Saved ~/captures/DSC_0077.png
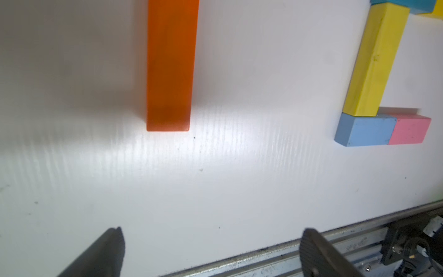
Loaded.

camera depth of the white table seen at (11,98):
11 cm
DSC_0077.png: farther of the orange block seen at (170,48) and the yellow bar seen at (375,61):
the yellow bar
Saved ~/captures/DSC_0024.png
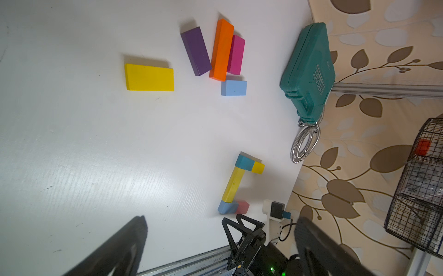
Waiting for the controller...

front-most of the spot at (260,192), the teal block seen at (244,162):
the teal block seen at (244,162)
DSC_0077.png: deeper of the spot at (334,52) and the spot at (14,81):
the spot at (334,52)
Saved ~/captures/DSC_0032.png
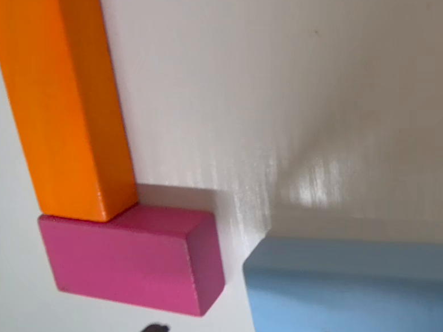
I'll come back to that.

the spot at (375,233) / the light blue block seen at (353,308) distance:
2 cm
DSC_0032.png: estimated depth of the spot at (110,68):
13 cm
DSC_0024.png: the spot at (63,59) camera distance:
16 cm
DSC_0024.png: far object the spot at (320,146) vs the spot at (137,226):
the spot at (320,146)
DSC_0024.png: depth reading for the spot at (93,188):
21 cm
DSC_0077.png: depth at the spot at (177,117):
14 cm
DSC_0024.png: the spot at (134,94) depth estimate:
21 cm
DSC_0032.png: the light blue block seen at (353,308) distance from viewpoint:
10 cm
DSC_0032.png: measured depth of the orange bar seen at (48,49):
13 cm
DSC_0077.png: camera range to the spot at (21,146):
12 cm
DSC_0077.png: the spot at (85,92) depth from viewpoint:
12 cm
